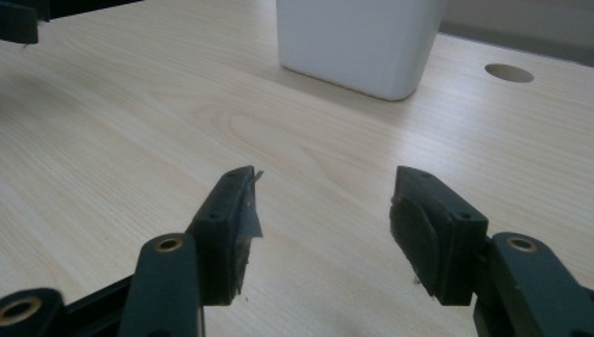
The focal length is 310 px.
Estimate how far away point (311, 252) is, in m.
0.159
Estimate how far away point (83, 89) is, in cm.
28.4
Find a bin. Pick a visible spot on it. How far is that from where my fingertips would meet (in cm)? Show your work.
Where the fingertips would meet: pixel (320, 186), depth ≈ 11.2 cm
Bin: pixel (360, 42), depth ≈ 25.4 cm
Forward = object depth − fingertip depth = 25.4 − 11.2 = 14.2 cm
Right of the fingertips ≈ 4.5 cm
Down from the fingertips ≈ -11.1 cm
Distance = √(forward² + right² + down²) = √(14.2² + 4.5² + (-11.1)²) = 18.6 cm
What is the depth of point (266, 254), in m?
0.157
